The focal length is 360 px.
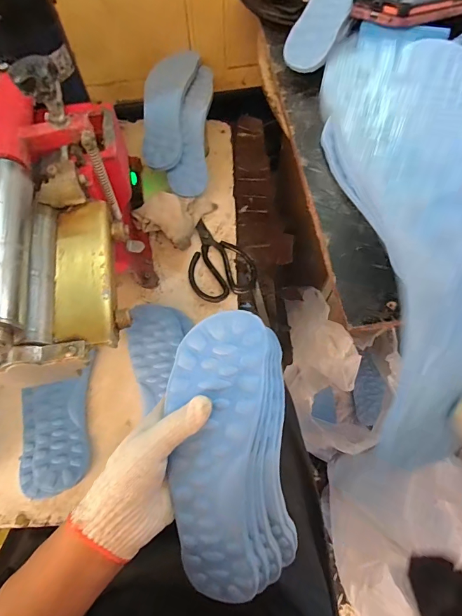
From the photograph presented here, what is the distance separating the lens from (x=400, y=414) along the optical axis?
175 mm

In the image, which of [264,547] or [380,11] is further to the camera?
[380,11]

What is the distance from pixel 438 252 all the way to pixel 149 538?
0.922 feet

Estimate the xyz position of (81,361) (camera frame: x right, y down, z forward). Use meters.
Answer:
(-0.123, 0.044, 0.294)

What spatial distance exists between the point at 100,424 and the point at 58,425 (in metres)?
0.049

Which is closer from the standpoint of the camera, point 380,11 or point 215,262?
point 380,11

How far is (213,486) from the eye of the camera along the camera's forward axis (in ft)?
0.902

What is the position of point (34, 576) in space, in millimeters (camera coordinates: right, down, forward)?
(-141, 193, 252)

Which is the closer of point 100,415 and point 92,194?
point 92,194

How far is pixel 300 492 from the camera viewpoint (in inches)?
17.63

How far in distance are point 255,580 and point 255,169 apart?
64.0 cm

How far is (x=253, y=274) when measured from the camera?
21.83 inches

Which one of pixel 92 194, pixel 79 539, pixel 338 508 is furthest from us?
pixel 338 508

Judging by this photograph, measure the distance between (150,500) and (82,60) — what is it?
66.5cm

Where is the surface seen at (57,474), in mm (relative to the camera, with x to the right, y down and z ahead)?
(-206, 198, 421)

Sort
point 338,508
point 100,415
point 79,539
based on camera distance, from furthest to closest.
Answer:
point 338,508 → point 100,415 → point 79,539

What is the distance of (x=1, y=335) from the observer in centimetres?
25.3

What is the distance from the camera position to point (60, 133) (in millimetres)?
343

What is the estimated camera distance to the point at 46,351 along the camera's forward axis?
0.290 meters

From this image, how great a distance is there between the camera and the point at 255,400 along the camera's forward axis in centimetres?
28.2

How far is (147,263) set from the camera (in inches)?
21.79

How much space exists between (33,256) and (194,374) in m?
0.181

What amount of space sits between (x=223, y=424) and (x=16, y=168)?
287 mm
